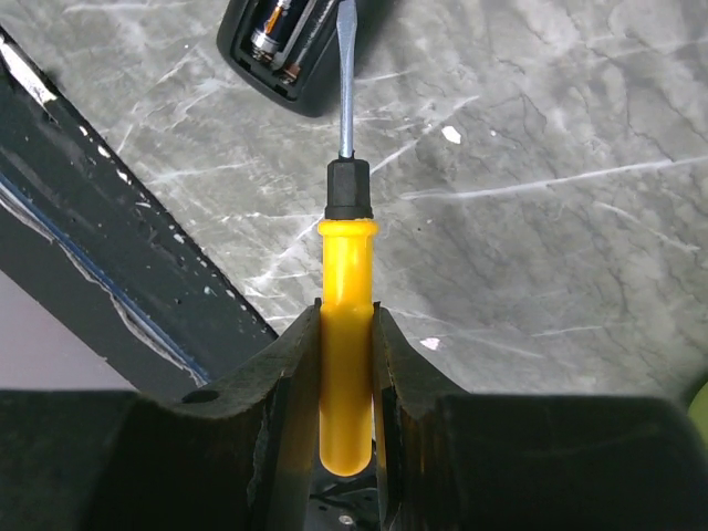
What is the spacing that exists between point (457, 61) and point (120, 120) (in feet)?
0.482

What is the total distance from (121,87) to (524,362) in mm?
226

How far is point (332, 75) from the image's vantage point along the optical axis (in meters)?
0.154

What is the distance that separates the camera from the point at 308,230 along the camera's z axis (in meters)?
0.204

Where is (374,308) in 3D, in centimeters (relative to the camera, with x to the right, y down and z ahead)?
(0.4, 1.5, 14.3)

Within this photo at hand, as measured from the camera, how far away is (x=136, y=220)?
21.8 cm

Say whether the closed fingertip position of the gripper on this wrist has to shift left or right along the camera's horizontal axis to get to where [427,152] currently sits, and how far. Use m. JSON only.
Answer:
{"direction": "right", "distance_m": 0.032}

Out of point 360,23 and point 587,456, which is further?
point 360,23

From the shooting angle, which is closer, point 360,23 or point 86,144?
point 360,23

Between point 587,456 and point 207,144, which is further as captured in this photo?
point 207,144

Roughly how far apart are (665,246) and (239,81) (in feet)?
0.606

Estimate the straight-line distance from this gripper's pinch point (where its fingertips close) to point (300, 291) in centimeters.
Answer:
7.8

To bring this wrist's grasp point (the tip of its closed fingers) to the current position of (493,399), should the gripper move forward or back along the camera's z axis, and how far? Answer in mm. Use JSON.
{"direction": "back", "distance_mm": 116}

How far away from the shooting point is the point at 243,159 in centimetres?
19.1

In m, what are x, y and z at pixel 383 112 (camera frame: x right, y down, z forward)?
(0.008, -0.059, 0.169)

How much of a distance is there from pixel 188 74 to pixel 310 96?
0.194 feet

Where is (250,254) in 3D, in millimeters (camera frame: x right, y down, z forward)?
(-56, -4, 217)

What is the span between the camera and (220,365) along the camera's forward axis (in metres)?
0.262

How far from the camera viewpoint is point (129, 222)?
220 millimetres

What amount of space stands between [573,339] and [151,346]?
0.762ft

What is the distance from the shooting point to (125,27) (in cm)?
17.1

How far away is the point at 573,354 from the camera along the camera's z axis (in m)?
0.212

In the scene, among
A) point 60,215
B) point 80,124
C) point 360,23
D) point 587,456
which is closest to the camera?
point 587,456

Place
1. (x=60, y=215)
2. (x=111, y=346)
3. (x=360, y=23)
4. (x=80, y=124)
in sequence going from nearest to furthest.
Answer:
1. (x=360, y=23)
2. (x=80, y=124)
3. (x=60, y=215)
4. (x=111, y=346)

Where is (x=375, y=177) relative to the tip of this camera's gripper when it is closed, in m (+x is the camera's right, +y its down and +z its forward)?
(0.011, -0.055, 0.034)

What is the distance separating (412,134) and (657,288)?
0.409 feet

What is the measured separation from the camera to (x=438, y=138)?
0.171 m
